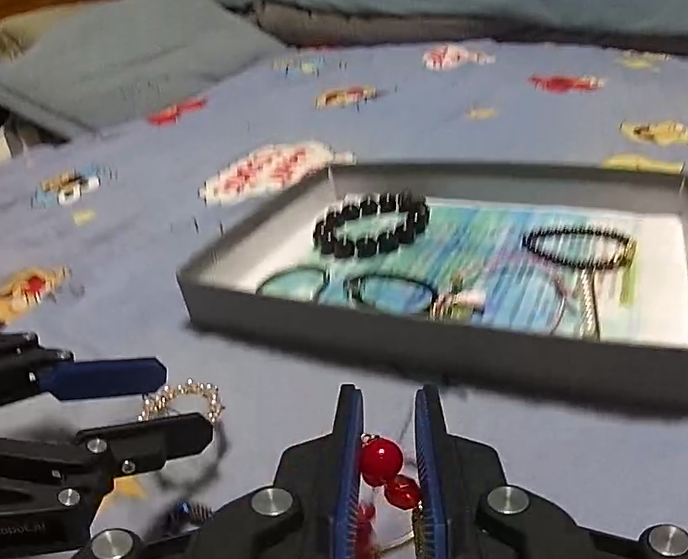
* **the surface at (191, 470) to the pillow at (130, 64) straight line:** 0.990 m
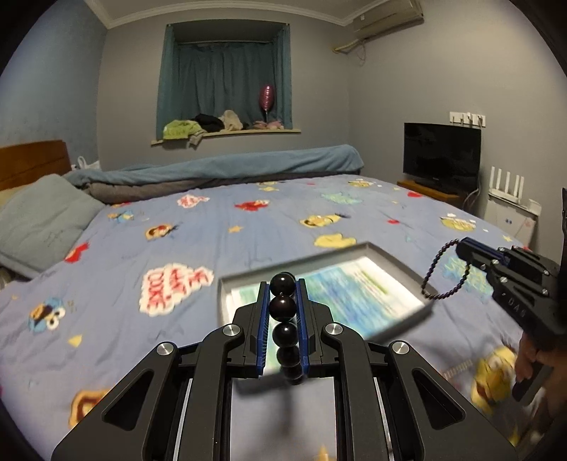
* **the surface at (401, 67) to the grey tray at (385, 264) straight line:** 2.174 m
